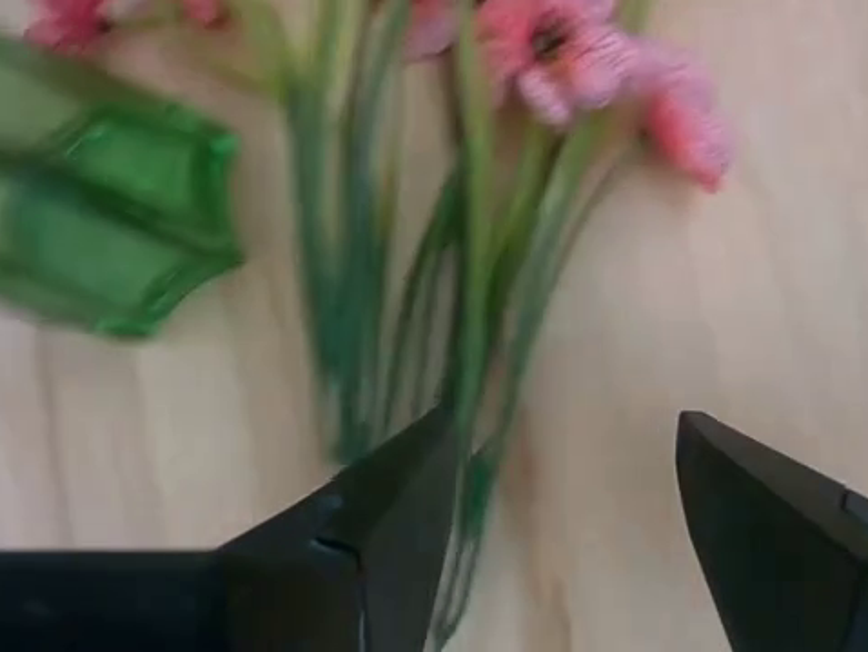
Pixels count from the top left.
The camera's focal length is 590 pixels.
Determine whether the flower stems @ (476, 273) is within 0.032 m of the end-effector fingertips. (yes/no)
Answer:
no
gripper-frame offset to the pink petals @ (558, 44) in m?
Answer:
That's 0.001 m left, 0.069 m up and 0.049 m forward.
